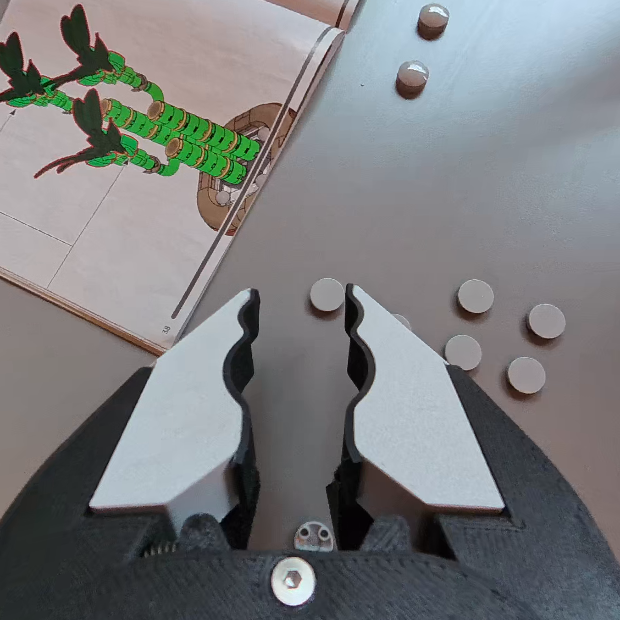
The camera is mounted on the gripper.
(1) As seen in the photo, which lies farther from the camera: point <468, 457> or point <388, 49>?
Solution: point <388, 49>
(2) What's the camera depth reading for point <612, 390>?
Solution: ~16.2 cm
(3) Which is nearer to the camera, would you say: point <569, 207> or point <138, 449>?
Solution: point <138, 449>
